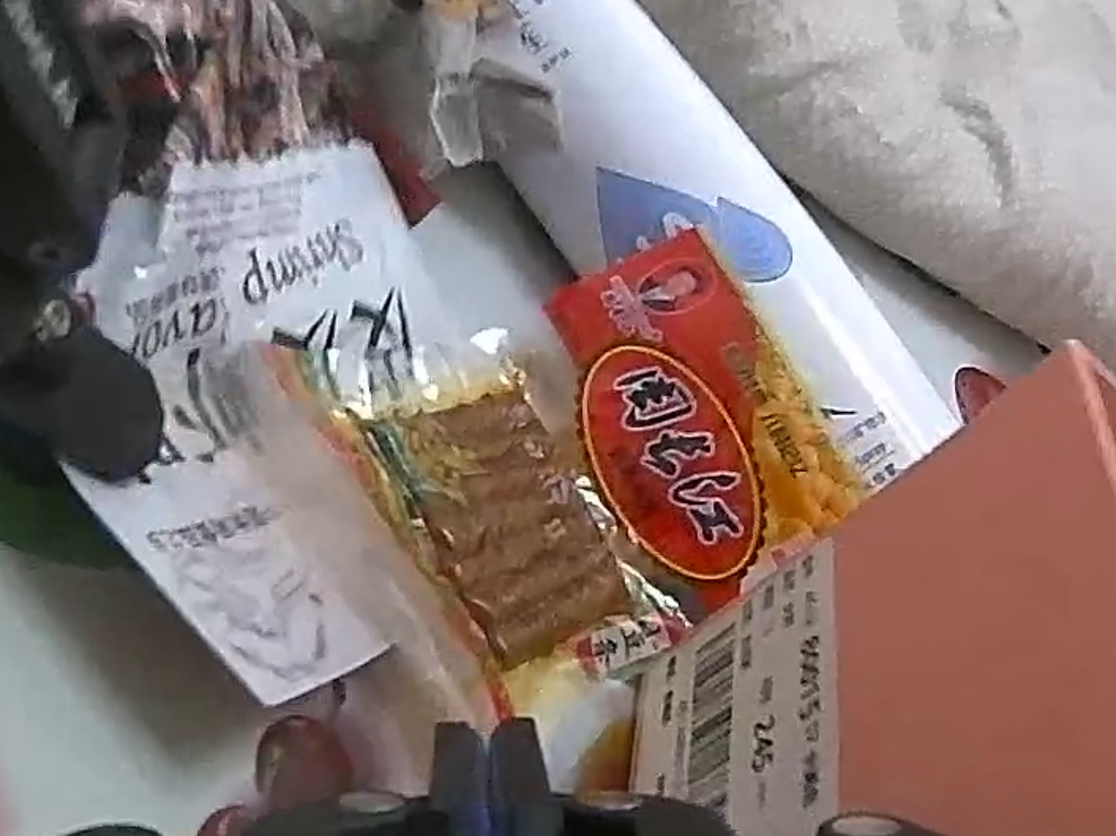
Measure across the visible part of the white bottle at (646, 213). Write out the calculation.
Physical size ≈ 5.5 cm
Edge pixels: (578, 270), (744, 134)
Size in pixels = √((744 − 578)² + (270 − 134)²) = 215 px
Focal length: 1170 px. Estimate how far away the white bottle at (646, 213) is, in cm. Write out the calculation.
Depth = focal length × physical size ÷ size in pixels = 1170 × 5.5 ÷ 215 = 29.9 cm
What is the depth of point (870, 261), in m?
0.422
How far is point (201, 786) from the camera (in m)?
0.174
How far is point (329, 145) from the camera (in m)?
0.240
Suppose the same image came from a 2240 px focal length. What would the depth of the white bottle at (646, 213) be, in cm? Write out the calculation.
Depth = focal length × physical size ÷ size in pixels = 2240 × 5.5 ÷ 215 = 57.3 cm
